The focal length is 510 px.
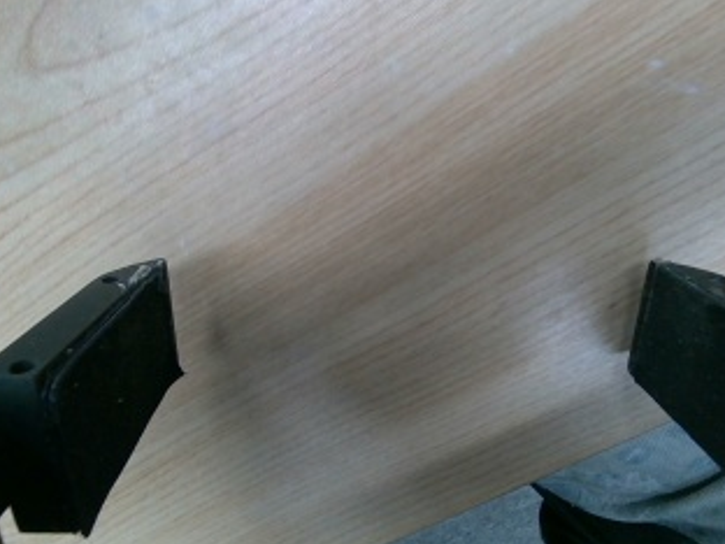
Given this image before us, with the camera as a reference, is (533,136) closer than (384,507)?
Yes

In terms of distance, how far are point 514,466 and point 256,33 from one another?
0.10 meters

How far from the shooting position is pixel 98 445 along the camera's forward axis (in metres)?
0.07

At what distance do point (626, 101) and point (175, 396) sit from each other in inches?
4.32

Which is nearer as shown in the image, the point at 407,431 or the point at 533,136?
the point at 533,136

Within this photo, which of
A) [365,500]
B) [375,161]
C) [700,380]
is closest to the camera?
[700,380]

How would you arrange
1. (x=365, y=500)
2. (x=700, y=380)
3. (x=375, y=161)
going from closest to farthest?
(x=700, y=380) → (x=375, y=161) → (x=365, y=500)

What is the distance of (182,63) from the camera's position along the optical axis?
0.09 metres

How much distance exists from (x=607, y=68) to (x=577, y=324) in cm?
4.8

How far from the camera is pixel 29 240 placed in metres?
0.10

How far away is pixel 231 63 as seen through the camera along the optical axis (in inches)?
3.52

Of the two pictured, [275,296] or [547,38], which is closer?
[547,38]

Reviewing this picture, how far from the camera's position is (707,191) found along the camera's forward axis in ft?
0.30

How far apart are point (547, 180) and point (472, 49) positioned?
27 millimetres

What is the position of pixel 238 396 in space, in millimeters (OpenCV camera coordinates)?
(-28, 28, 114)

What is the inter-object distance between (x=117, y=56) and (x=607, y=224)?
0.10 meters

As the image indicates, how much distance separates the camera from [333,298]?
0.342 ft

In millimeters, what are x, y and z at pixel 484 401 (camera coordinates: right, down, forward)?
(26, 28, 110)

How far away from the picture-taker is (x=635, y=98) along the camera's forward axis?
87 millimetres

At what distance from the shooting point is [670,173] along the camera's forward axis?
91mm

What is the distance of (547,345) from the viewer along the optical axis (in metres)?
0.10

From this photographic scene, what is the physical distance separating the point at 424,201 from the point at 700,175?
49 mm

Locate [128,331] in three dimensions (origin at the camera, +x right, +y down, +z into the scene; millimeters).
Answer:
(-35, 9, 74)
